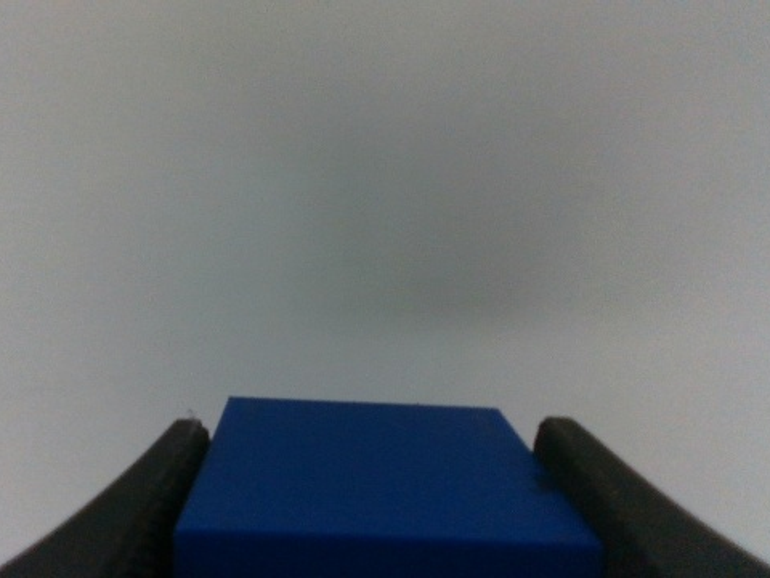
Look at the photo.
How far away is the blue cube at x=376, y=488 from the hand's fingertips?
That's about 1.7 centimetres.
